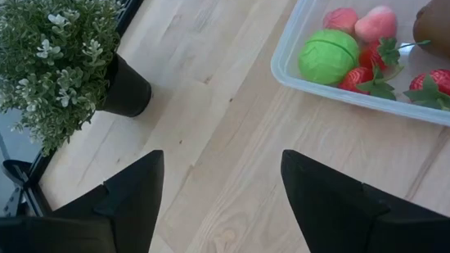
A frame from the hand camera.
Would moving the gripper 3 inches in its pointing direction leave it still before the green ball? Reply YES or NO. YES
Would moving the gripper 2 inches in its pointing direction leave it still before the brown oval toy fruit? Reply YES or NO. YES
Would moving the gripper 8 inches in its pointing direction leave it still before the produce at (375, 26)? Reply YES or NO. NO
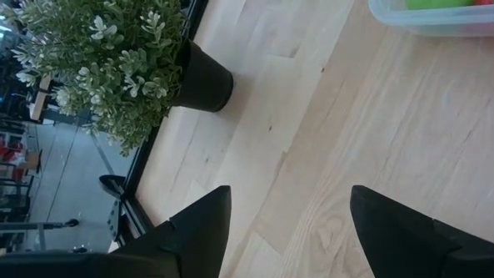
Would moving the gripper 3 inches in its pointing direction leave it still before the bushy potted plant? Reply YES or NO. YES
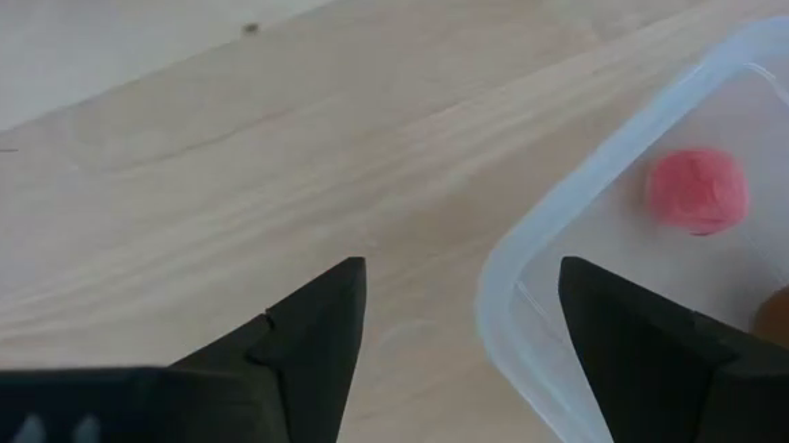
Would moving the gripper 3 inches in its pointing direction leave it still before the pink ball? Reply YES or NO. NO
